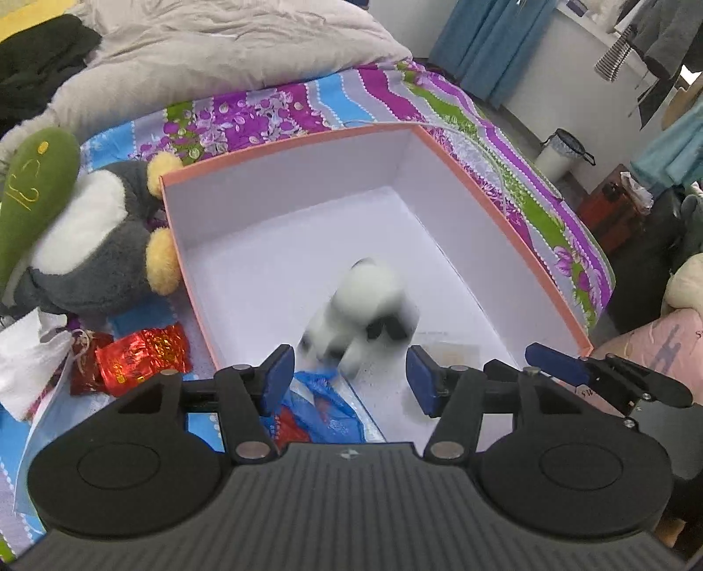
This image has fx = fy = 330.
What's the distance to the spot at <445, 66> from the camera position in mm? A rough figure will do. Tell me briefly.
1934 mm, roughly.
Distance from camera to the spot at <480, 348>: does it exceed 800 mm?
no
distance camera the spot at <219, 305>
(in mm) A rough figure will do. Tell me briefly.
Approximately 335 mm.
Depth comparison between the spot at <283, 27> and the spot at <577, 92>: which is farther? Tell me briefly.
It would be the spot at <577, 92>.
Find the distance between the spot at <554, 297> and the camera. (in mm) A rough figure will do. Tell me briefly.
Approximately 292 mm.
